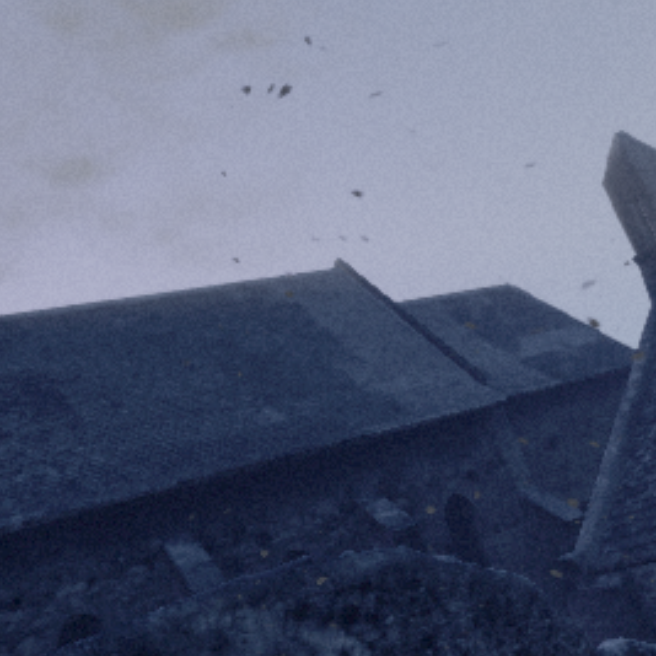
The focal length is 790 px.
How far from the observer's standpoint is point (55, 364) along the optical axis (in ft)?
60.1

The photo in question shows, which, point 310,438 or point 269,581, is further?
point 310,438

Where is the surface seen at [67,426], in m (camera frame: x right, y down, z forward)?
(-5.46, 2.13, 16.38)

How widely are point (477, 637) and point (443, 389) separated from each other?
8623mm

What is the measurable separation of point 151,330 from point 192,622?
11.0 meters

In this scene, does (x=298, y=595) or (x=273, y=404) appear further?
(x=273, y=404)

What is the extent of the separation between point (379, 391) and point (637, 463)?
6095mm

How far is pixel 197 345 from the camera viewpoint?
19910 mm

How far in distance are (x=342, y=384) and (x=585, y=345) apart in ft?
27.7

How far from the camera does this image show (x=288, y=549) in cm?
1580

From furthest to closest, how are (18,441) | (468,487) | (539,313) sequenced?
(539,313) > (468,487) > (18,441)

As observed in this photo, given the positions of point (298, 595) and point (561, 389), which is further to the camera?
point (561, 389)

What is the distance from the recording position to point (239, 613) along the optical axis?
34.6 ft

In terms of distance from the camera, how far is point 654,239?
70.1 ft

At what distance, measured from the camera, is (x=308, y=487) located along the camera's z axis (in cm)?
1658

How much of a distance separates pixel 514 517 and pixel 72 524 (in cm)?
1007

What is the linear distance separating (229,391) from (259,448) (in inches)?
88.1

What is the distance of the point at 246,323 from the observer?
2119cm

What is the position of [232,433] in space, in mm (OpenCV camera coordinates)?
(-2075, 2354, 16878)

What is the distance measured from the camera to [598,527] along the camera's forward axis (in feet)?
55.4

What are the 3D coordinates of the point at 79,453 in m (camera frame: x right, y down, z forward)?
(-4.99, 2.58, 15.67)

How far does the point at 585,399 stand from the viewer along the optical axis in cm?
2148

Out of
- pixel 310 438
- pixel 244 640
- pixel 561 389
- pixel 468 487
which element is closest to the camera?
pixel 244 640
